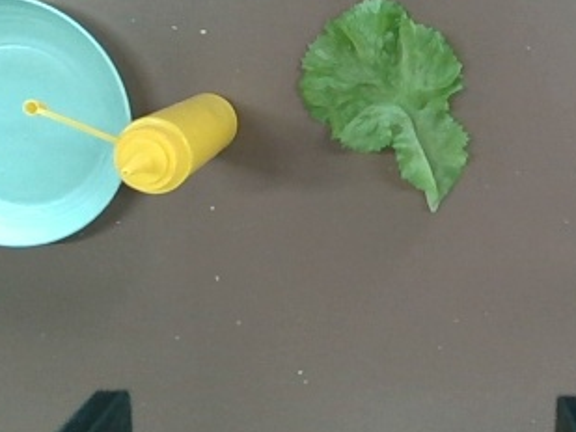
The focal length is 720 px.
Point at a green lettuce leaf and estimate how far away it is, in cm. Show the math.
Location: (383, 73)
Opposite edges: (319, 35), (466, 144)
Apparent size = √((466 - 319)² + (144 - 35)²) = 183 px
True size ≈ 14.3 cm
Depth = focal length · true size / apparent size = 720 · 14.3 / 183 = 56.3 cm
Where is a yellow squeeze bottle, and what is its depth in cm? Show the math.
Location: (163, 146)
Opposite edges: (160, 110), (191, 172)
Apparent size = √((191 - 160)² + (172 - 110)²) = 69 px
True size ≈ 4.2 cm
Depth = focal length · true size / apparent size = 720 · 4.2 / 69 = 43.8 cm
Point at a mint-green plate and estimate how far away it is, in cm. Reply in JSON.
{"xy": [6, 175], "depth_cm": 58.0}
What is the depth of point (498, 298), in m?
0.60
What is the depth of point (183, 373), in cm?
61.6
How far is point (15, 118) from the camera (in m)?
0.57
